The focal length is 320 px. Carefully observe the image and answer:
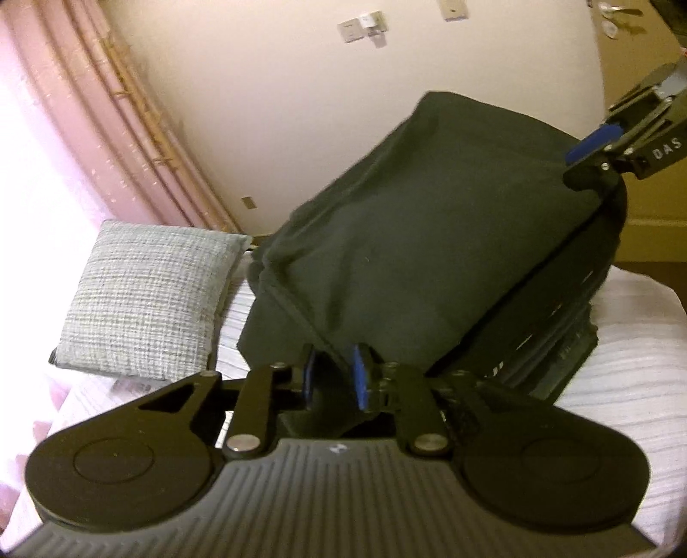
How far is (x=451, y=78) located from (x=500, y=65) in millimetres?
208

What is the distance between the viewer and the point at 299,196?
1.692 metres

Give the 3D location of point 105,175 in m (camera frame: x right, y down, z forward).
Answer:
(-1.150, -0.502, 1.181)

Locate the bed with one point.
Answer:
[623, 344]

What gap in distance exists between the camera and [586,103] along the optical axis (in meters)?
0.868

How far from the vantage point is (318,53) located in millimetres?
1098

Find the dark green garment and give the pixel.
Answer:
(430, 236)

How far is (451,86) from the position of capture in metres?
1.054

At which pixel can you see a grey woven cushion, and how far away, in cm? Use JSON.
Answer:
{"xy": [146, 296], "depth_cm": 58.8}

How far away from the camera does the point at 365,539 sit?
1.49 inches

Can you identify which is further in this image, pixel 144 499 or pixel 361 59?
pixel 361 59

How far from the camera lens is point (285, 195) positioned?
1.714 m

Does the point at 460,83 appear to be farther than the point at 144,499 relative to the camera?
Yes

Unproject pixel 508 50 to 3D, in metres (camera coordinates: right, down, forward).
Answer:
(0.612, -0.857, 0.861)

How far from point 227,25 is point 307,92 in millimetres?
525

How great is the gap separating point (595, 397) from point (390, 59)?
1266 mm

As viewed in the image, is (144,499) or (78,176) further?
(78,176)

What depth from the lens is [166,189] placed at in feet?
4.850

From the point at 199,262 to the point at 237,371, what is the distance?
24.9cm

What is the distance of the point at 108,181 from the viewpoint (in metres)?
1.201
